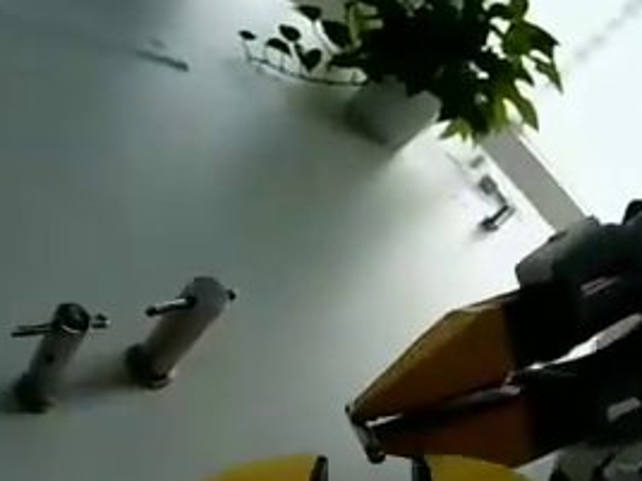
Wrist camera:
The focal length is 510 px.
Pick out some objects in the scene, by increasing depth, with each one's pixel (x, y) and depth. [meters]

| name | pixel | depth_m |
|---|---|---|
| metal pepper grinder | [39, 386] | 0.166 |
| metal pepper grinder | [183, 319] | 0.212 |

